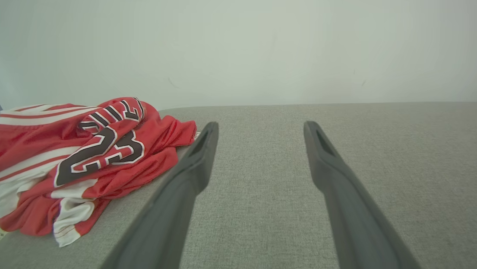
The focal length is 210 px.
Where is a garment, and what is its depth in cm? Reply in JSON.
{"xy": [73, 155], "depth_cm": 22.1}
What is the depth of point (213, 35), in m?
0.570
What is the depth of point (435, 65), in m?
0.584
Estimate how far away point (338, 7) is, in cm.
53.2
